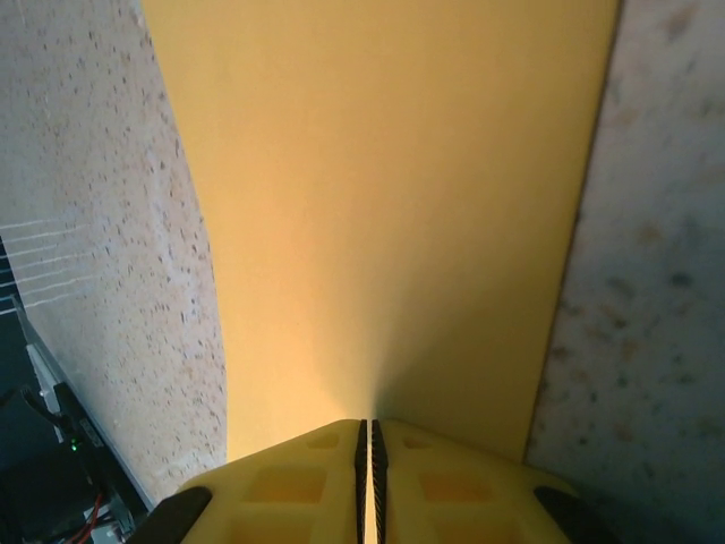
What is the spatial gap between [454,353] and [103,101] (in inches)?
5.92

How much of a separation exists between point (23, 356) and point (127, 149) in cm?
57.8

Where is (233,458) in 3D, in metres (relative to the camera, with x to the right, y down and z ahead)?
(-0.047, 0.066, 0.160)

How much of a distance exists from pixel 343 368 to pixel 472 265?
0.044m

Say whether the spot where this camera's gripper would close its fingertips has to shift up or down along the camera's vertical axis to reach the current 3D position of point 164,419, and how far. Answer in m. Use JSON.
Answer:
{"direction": "down", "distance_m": 0.035}

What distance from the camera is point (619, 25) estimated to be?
0.045m

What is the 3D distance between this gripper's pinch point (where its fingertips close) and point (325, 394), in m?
0.019

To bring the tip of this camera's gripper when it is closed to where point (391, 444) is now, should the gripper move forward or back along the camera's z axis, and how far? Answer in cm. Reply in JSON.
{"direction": "back", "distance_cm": 1.7}

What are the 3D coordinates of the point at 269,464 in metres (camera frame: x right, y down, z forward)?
(-0.015, 0.030, 0.070)

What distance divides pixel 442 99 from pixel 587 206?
25 millimetres

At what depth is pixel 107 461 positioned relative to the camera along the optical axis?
0.358 meters

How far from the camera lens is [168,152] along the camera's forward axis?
0.419 ft

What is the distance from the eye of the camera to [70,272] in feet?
0.892

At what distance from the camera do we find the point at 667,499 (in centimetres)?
5.6

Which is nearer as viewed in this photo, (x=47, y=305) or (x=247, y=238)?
(x=247, y=238)

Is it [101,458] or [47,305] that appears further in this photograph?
[47,305]

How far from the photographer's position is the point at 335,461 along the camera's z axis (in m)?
0.070

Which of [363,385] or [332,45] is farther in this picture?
[363,385]

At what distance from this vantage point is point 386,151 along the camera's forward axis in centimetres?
7.3

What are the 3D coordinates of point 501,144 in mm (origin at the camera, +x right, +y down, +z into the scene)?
(18, -18, 59)

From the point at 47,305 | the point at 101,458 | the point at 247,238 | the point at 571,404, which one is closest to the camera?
the point at 571,404

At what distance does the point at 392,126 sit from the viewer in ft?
0.232

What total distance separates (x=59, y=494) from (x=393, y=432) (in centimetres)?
39.6

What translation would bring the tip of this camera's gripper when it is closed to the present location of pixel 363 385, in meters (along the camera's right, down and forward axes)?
(-0.002, -0.011, 0.003)

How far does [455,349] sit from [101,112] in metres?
0.155

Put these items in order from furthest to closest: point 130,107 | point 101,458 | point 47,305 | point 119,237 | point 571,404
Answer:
point 47,305, point 101,458, point 119,237, point 130,107, point 571,404

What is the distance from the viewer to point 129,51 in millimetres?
127
